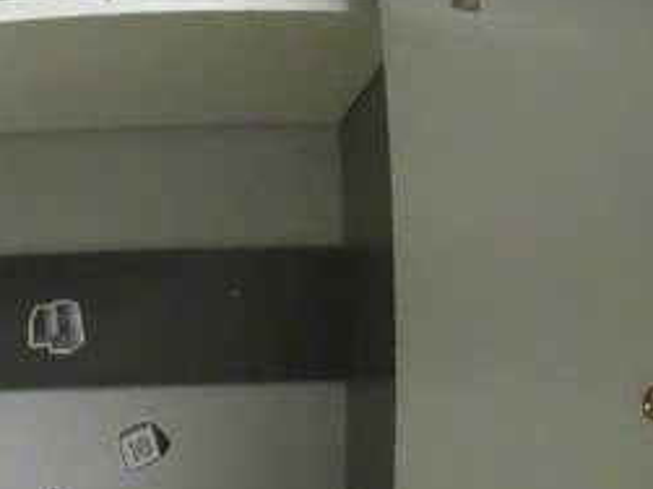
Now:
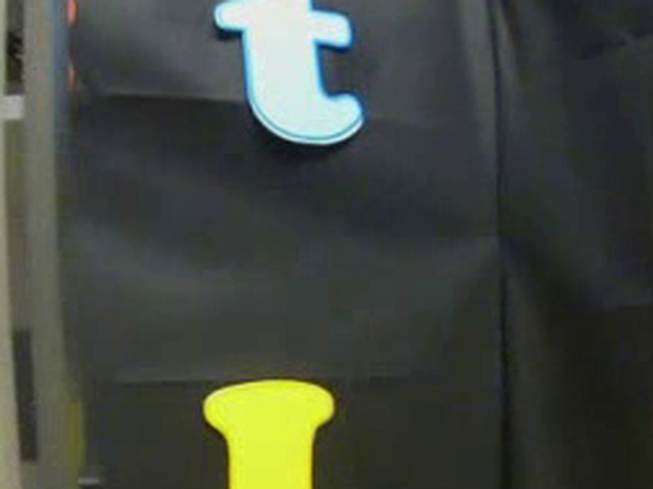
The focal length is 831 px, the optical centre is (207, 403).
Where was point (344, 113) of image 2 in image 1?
hidden
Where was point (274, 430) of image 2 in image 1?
hidden
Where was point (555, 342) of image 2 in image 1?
out of view
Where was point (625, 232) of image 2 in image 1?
out of view
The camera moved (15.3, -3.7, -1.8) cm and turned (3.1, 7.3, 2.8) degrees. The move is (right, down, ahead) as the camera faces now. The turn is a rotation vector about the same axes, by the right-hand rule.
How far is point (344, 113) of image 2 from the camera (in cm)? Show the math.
Match in image 1: hidden, so can't triangulate
Estimated depth: about 114.1 cm
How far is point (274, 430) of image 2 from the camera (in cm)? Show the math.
Match in image 1: hidden, so can't triangulate
Estimated depth: about 113.4 cm
